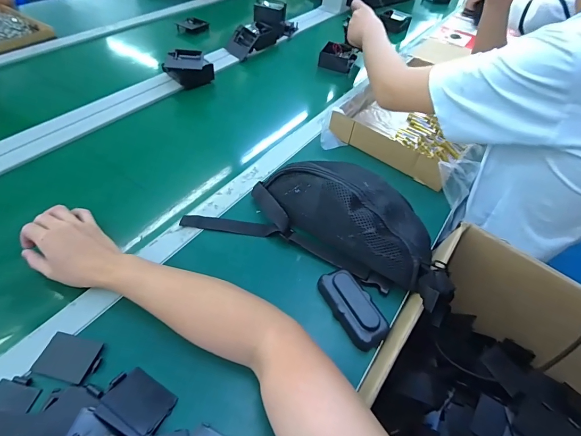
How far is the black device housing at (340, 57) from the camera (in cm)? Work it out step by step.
Opposite edges: (320, 52), (355, 61)
Real size ≈ 10.3 cm
Size in the image = sqrt((355 - 320)^2 + (61 - 52)^2) = 36 px
Focal length ≈ 330 px
Depth = focal length * real size / size in the image = 330 * 10.3 / 36 = 94.4 cm
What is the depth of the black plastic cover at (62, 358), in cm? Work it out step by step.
Opposite edges: (31, 370), (103, 343)
Real size ≈ 8.6 cm
Size in the image = sqrt((103 - 31)^2 + (370 - 343)^2) = 77 px
Depth = focal length * real size / size in the image = 330 * 8.6 / 77 = 36.9 cm
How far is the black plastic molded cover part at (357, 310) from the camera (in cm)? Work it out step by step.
Opposite edges: (324, 274), (376, 347)
Real size ≈ 11.6 cm
Size in the image = sqrt((376 - 324)^2 + (347 - 274)^2) = 90 px
Depth = focal length * real size / size in the image = 330 * 11.6 / 90 = 42.5 cm
